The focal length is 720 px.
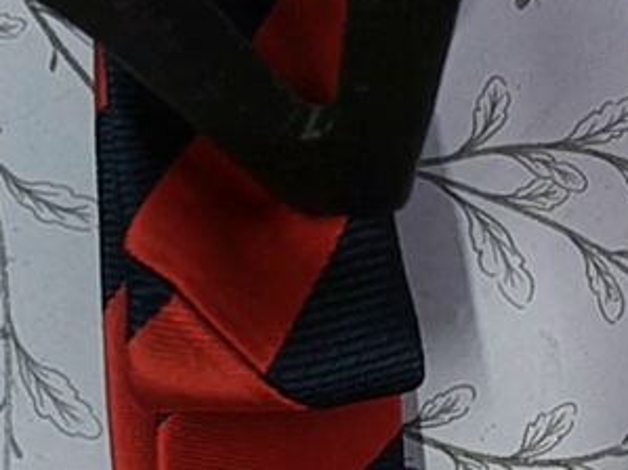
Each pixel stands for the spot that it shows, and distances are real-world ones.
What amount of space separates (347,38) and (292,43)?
0.099 feet

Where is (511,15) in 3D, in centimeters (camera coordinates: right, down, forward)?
(3.6, -3.9, 12.3)

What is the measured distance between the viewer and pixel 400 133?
0.072 m

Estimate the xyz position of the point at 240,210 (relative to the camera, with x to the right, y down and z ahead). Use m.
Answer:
(-0.009, -0.003, 0.088)

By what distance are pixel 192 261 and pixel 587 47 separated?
0.084 meters

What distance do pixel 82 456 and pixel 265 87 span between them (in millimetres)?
62

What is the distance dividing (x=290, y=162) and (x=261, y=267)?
0.049ft

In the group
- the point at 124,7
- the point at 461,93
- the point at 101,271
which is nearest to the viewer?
the point at 124,7

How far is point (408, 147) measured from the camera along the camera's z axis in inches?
2.91

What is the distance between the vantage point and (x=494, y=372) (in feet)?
0.353

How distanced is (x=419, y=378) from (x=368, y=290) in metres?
0.013

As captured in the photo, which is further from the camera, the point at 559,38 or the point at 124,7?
the point at 559,38

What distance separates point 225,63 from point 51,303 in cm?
5.3

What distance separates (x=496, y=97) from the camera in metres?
0.118

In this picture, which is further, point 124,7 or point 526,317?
point 526,317

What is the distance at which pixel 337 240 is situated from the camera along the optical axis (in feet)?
0.293

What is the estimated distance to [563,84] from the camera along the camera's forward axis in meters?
0.121

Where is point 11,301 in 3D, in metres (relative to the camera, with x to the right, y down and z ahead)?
(-0.046, 0.010, 0.102)

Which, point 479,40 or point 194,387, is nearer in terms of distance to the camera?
point 194,387

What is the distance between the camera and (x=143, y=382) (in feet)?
0.274

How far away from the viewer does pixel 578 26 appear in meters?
0.124

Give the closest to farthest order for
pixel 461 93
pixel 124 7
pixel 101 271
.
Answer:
1. pixel 124 7
2. pixel 101 271
3. pixel 461 93

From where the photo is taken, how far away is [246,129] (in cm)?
7.5
